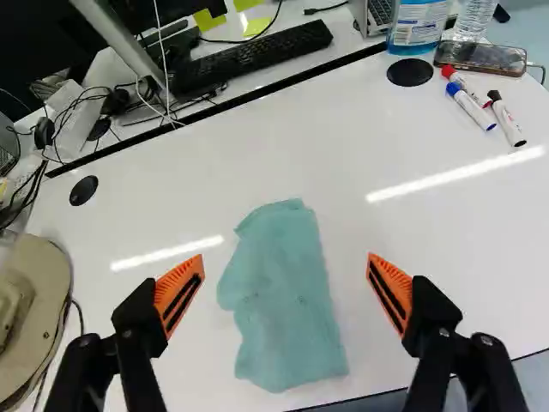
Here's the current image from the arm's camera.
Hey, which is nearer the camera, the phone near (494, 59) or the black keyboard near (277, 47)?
The phone
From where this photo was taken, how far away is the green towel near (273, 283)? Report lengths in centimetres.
~30.2 cm
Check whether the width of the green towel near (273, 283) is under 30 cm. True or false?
True
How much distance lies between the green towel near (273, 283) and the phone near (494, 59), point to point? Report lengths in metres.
~0.603 m
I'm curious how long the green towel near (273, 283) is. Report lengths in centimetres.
~25.2 cm
